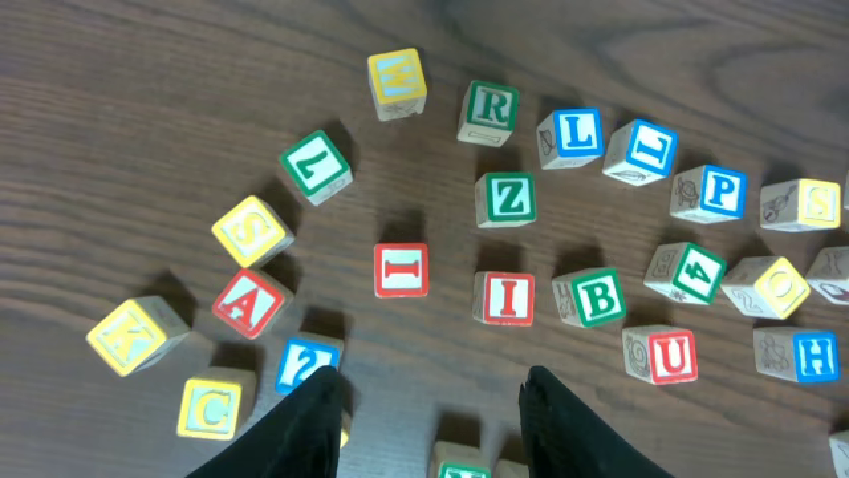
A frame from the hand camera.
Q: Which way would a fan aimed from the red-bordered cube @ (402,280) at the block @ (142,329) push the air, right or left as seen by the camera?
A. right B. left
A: B. left
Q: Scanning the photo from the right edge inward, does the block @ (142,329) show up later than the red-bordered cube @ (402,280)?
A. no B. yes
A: B. yes
